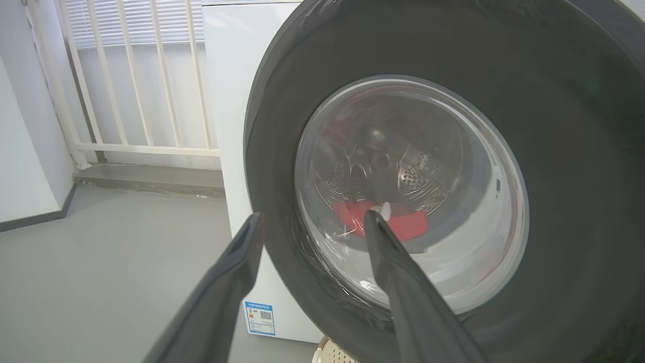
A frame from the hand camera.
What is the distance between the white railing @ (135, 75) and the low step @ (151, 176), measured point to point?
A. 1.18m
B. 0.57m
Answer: B
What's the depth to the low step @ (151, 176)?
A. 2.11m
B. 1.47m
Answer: B
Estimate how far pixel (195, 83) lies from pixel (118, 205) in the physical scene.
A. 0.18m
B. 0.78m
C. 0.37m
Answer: B
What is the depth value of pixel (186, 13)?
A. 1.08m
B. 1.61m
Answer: A
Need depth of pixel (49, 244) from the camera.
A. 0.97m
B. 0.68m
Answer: A
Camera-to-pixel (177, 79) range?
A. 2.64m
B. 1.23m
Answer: B
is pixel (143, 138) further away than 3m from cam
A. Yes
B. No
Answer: B
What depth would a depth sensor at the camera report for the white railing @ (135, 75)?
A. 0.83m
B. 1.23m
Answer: B
